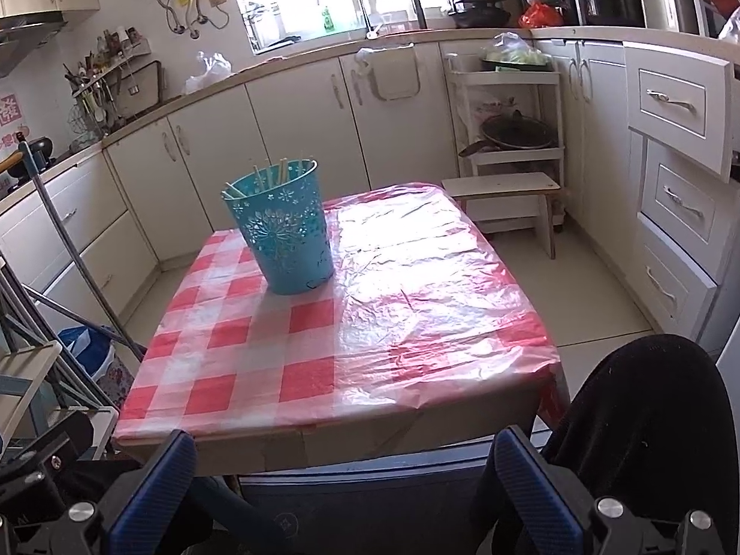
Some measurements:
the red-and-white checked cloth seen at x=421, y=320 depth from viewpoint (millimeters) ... 406
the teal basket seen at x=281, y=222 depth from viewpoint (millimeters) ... 434
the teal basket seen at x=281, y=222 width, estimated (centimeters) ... 11
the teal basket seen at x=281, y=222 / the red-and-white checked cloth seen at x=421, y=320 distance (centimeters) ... 20
